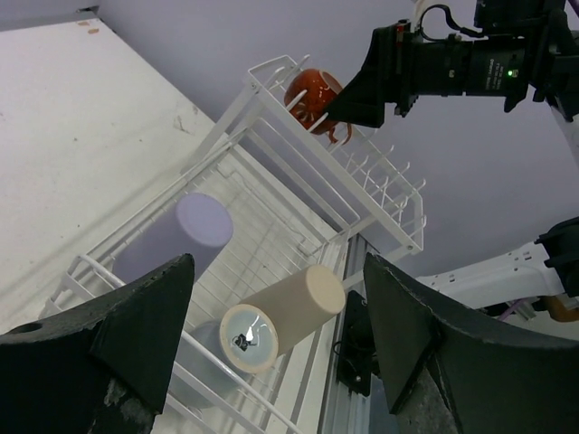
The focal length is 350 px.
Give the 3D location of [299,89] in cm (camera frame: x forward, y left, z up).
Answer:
(45.7, -0.6, 17.0)

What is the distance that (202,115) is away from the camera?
2.395 ft

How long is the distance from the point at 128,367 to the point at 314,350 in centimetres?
36.0

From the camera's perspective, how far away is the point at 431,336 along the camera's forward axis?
0.08 meters

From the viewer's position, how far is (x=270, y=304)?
0.41 m

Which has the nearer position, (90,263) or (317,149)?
(90,263)

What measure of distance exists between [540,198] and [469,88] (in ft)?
1.63

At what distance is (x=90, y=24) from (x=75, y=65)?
143 millimetres

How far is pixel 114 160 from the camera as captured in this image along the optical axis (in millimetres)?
517

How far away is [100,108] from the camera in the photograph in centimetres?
55.3

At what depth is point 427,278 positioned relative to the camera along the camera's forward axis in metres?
0.58

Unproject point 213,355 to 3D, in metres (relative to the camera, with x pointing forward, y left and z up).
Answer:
(0.294, 0.068, -0.114)

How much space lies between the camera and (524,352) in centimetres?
5.4

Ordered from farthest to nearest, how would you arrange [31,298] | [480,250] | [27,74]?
[480,250]
[27,74]
[31,298]

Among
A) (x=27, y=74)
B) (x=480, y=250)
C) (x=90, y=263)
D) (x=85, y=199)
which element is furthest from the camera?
(x=480, y=250)

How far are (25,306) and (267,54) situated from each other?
585 millimetres

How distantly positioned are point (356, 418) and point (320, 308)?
289mm

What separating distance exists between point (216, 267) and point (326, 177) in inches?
14.81

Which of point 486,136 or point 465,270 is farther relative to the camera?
point 486,136

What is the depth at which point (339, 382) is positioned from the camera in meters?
0.57

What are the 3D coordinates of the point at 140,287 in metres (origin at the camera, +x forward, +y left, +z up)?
(0.107, 0.047, -0.020)

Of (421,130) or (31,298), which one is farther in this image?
(421,130)

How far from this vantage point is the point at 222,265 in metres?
0.55
